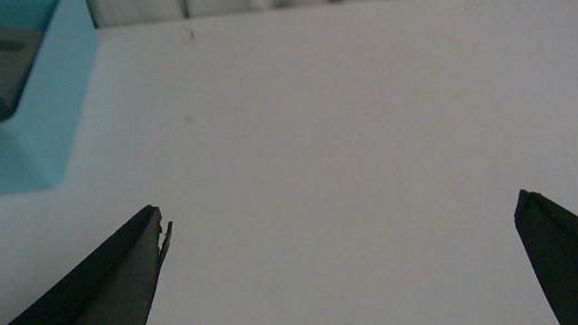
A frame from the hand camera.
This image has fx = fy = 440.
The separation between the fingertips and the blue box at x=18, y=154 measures 34 centimeters.
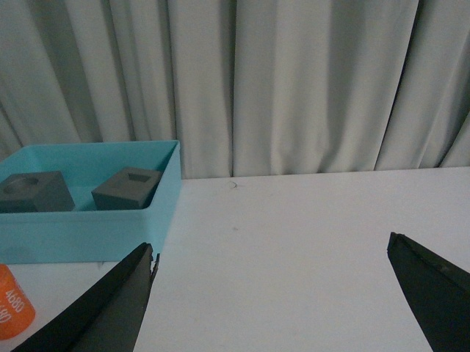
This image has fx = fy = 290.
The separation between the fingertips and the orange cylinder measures 38 centimeters.
